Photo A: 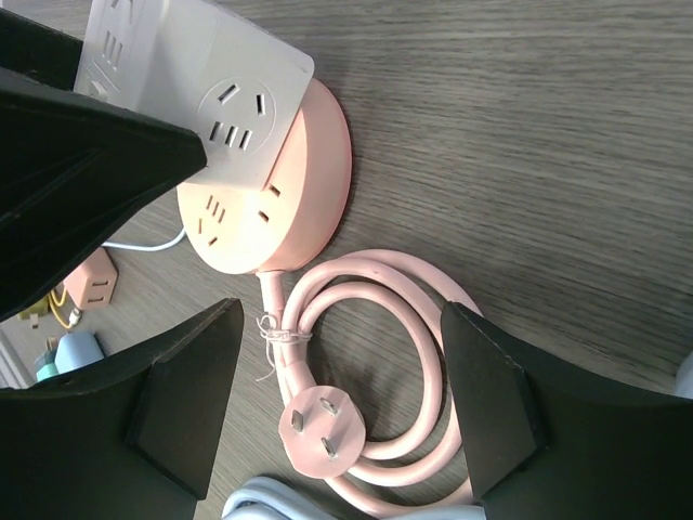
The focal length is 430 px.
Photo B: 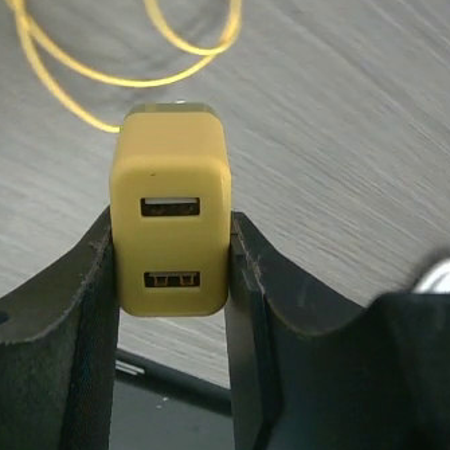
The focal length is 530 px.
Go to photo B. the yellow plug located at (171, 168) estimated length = 2.1 inches.
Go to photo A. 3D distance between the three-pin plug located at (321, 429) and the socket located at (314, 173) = 4.3 inches.
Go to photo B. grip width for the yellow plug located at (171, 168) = 1.0 inches.
